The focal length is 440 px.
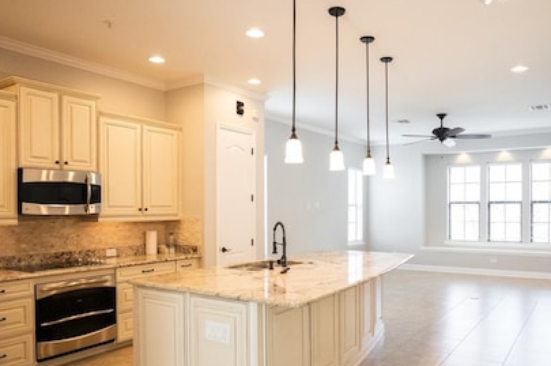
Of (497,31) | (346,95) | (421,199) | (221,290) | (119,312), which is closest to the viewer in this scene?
(221,290)

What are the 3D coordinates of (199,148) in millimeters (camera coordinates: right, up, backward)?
(-856, 379, -5330)

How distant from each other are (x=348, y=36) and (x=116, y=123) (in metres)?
2.60

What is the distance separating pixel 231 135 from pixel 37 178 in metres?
2.15

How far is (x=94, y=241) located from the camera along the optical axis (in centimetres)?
504

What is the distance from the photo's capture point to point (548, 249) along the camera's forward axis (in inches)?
321

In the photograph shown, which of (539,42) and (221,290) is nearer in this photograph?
(221,290)

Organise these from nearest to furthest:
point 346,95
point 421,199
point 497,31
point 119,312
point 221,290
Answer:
point 221,290 < point 497,31 < point 119,312 < point 346,95 < point 421,199

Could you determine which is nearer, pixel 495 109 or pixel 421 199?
pixel 495 109

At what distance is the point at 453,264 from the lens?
911 cm

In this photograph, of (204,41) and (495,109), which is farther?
(495,109)

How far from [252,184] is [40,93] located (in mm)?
2471

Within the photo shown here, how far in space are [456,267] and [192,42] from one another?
24.1 ft

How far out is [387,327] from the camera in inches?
198

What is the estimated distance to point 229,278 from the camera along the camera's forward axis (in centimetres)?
319

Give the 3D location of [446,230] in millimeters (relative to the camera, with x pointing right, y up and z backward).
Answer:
(3866, -1070, -9476)

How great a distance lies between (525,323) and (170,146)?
4810 mm

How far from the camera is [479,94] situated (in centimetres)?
576

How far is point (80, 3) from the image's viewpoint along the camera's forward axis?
359 centimetres

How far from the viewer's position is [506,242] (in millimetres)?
8704

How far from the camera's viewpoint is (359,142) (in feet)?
32.2

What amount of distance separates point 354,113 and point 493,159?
3.81m

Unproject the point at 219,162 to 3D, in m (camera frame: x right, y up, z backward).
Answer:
(-0.64, 0.23, -5.42)
